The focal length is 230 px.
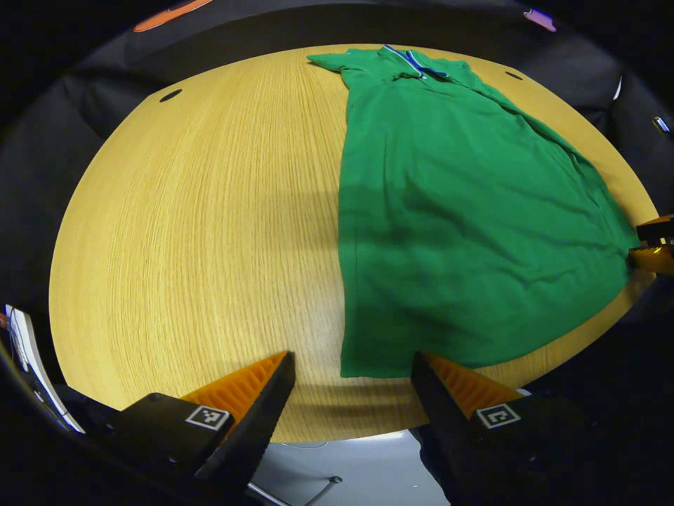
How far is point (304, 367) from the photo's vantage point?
0.124 meters

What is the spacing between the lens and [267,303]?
0.136 metres

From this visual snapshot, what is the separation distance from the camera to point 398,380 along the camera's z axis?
120 millimetres

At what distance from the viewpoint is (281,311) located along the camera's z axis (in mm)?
134

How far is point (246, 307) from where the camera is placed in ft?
0.444

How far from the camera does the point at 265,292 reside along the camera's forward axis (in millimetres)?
138

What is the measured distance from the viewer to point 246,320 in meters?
0.133
